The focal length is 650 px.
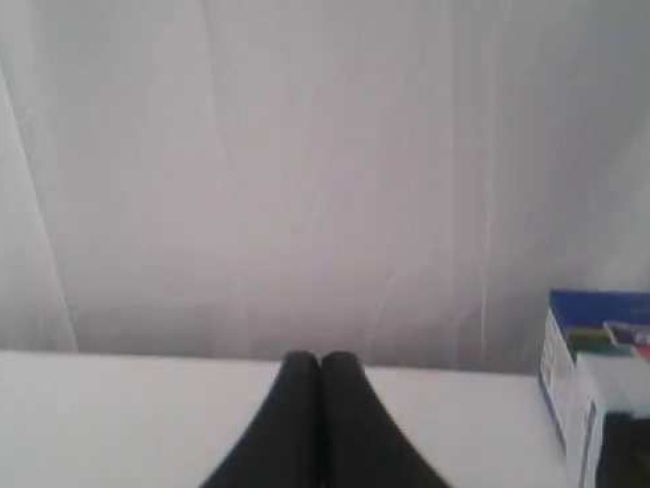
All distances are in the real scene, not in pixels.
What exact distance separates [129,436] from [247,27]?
46.0cm

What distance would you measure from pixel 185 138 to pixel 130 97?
0.07m

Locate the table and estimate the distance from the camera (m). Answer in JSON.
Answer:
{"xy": [45, 440], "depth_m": 0.713}

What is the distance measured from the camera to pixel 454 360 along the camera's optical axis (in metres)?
0.84

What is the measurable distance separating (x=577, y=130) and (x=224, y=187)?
0.39 meters

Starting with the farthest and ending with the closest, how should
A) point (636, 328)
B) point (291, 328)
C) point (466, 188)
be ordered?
point (291, 328)
point (466, 188)
point (636, 328)

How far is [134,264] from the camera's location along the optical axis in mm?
832

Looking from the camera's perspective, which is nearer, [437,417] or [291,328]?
[437,417]

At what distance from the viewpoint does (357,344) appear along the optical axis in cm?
85.0

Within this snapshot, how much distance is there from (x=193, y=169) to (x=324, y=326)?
26.1cm

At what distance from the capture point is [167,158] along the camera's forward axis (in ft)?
2.48

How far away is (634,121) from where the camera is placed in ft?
2.21

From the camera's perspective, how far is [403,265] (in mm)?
786

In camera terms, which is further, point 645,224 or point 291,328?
point 291,328

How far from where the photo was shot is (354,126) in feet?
2.33

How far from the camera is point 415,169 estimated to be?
2.379ft

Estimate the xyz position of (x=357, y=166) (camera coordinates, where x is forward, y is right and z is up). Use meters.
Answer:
(0.732, 0.037, 0.087)

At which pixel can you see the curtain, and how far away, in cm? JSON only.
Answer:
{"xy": [220, 137], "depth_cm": 73.7}

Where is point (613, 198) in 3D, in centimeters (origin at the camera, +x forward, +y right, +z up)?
(71.5, 31.1, 5.0)
